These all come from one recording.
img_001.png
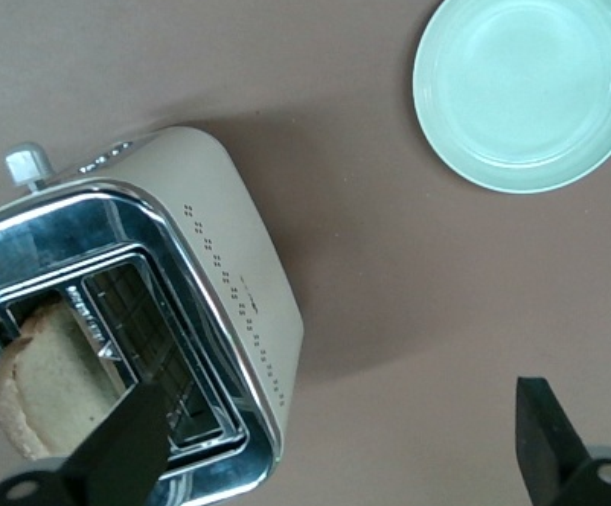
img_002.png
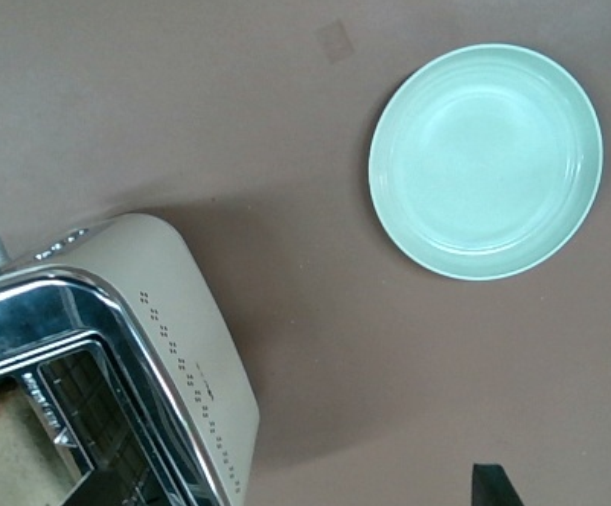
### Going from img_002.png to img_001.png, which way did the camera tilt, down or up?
down

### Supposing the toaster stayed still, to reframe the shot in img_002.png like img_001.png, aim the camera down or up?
down

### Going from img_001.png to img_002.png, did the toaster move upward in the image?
no

